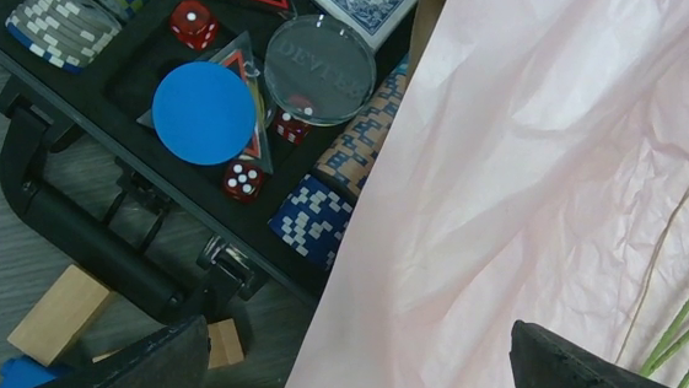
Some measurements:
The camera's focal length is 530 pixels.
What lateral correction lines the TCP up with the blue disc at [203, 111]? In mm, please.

Left: 77 mm.

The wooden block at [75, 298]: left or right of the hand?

Left.

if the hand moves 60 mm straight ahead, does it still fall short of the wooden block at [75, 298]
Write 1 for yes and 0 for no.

1

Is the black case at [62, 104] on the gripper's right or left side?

Left.

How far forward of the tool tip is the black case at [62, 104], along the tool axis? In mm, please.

About 140 mm.

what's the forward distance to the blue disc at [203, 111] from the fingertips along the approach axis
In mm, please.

About 143 mm.

